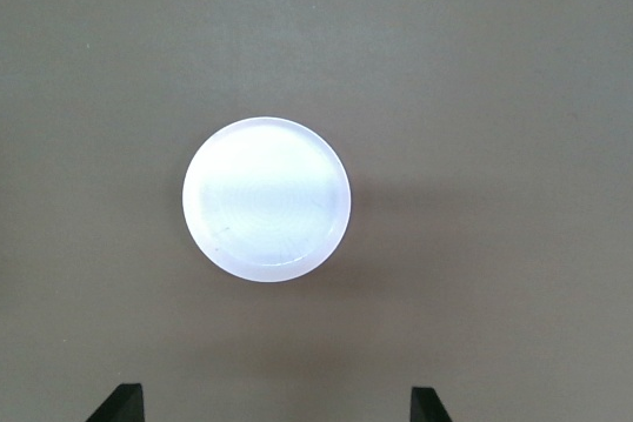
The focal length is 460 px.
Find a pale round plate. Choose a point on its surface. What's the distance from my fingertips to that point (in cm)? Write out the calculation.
Where the fingertips would meet: pixel (281, 397), depth ≈ 16.4 cm
Pale round plate: pixel (265, 186), depth ≈ 50.8 cm
Ahead = object depth - fingertip depth = 50.8 - 16.4 = 34.4 cm
Right of the fingertips ≈ -4.0 cm
Down from the fingertips ≈ -11.1 cm
Total distance = √(ahead² + right² + down²) = √(34.4² + (-4.0)² + (-11.1)²) = 36.4 cm
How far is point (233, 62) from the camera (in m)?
0.48
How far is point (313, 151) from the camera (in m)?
0.49
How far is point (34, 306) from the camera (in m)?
0.55
